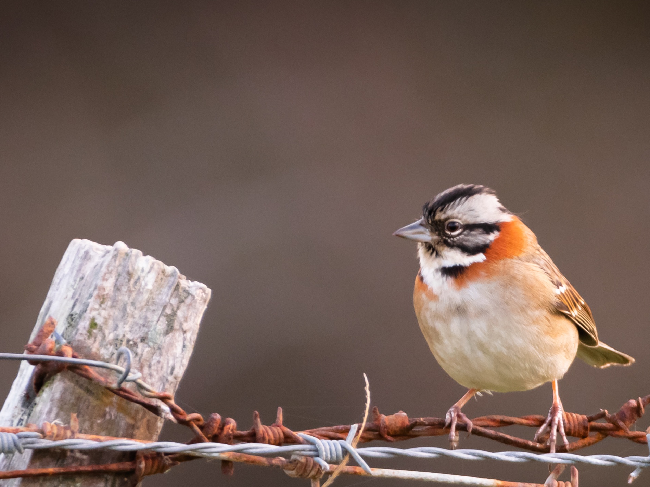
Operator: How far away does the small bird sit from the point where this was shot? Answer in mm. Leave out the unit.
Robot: 370
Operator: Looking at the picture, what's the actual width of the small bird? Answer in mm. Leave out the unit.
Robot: 58
